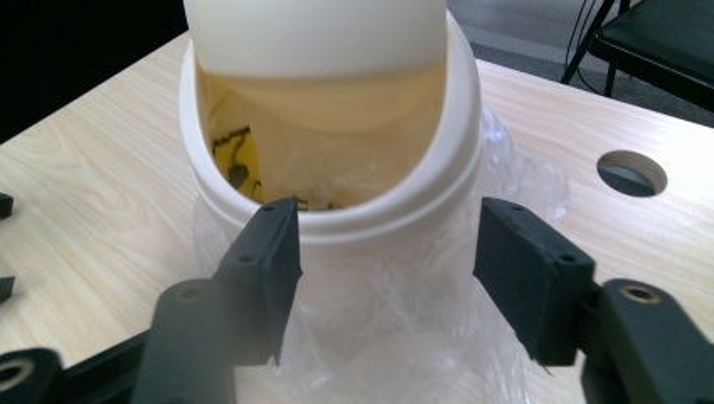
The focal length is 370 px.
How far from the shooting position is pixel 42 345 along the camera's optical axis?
0.26 m

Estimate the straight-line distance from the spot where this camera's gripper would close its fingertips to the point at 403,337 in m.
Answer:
0.14

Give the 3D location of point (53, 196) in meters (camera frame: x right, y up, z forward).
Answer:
(-0.293, 0.005, 0.351)

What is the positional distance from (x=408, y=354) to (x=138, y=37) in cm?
65.7

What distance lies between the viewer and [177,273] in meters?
0.29

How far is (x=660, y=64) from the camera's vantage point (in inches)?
29.27

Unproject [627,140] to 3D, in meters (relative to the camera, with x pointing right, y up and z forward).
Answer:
(0.233, 0.053, 0.313)

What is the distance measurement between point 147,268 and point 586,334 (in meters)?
0.31

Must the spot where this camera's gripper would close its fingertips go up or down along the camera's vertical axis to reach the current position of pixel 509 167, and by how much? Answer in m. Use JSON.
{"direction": "up", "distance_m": 0.035}

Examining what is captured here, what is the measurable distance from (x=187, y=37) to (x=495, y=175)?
1.504 feet

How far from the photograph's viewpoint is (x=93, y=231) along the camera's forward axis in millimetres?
320

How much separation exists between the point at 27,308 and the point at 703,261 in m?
0.49

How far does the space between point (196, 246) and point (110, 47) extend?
47.1 centimetres

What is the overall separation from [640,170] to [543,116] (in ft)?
0.30

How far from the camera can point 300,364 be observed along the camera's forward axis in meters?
0.23

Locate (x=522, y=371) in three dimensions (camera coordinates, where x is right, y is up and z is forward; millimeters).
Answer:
(101, -103, 220)

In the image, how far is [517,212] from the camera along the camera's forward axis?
0.306 feet

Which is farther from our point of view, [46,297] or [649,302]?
[46,297]

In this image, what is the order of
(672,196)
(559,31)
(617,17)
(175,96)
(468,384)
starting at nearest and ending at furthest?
1. (468,384)
2. (672,196)
3. (175,96)
4. (617,17)
5. (559,31)

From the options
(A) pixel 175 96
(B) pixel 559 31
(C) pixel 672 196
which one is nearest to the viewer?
(C) pixel 672 196

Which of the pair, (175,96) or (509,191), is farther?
(175,96)

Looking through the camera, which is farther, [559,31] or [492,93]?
[559,31]

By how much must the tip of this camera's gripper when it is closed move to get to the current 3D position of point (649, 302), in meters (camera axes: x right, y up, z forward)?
(0.042, -0.011, -0.049)

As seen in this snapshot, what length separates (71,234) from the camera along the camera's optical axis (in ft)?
1.05

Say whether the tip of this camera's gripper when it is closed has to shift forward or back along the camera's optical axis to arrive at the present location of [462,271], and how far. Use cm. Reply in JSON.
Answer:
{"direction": "forward", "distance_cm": 13.5}

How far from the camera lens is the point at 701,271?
0.24m

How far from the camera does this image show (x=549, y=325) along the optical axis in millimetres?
73
